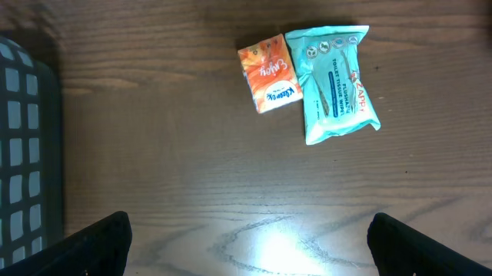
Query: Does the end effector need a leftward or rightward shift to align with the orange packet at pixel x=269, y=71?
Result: right
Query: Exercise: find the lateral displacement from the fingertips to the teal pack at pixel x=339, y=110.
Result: right by 95 mm
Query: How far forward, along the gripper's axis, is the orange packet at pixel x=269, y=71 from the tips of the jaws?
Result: approximately 205 mm
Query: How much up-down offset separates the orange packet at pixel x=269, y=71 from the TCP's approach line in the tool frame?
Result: up by 19 mm
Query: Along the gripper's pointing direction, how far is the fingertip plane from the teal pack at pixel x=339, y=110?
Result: approximately 174 mm
